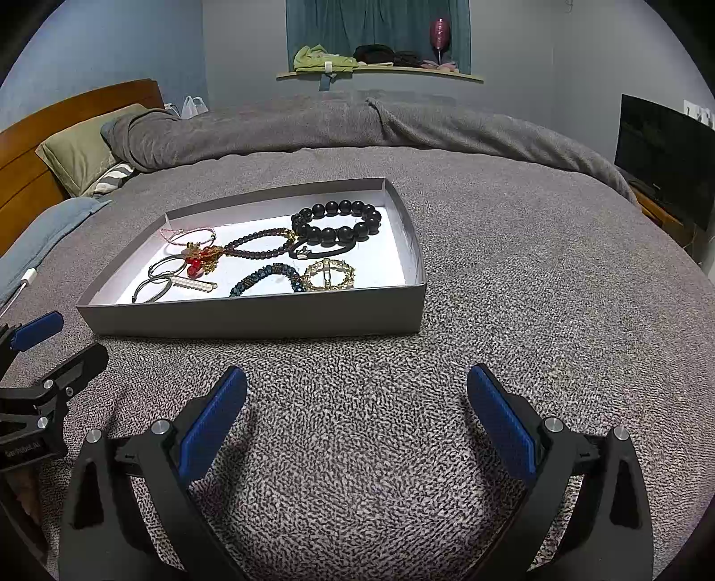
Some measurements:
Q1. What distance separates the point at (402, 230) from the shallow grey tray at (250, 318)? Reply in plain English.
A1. Straight-line distance, the point at (402, 230) to the shallow grey tray at (250, 318): 13.6 cm.

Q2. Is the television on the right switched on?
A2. No, its screen is dark.

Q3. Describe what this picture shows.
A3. A shallow grey box with a white inside holds several bracelets and rings on a bed with a grey cover, with black and blue gripper fingers in the foreground and a window and television in the background.

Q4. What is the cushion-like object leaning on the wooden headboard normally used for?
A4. Resting your head on

